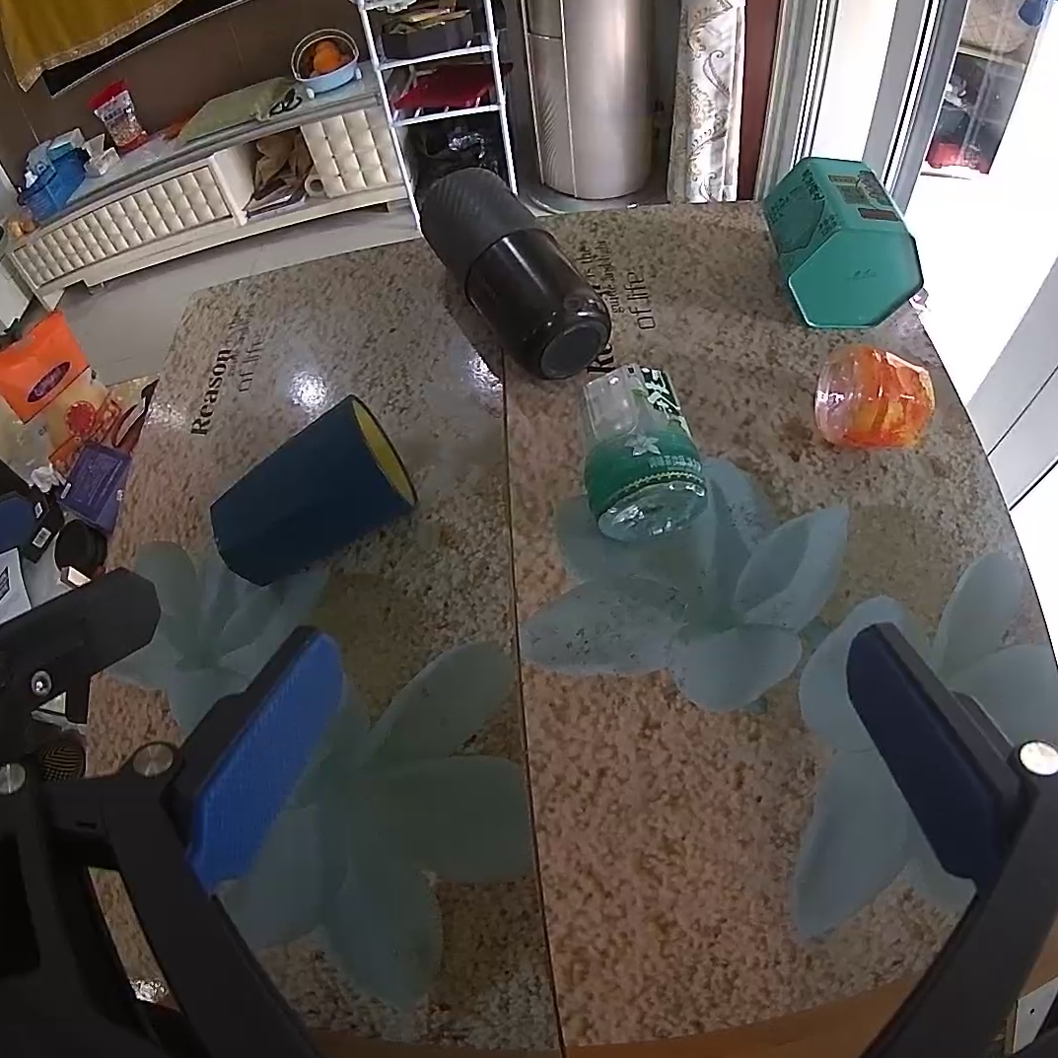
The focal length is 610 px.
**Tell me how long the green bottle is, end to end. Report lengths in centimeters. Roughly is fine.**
9 centimeters

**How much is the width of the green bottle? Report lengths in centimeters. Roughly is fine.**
6 centimeters

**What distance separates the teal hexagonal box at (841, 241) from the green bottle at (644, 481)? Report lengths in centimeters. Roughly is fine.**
21 centimeters

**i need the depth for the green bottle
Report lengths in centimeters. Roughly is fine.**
29 centimeters

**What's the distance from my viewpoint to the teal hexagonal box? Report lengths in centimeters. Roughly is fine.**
35 centimeters

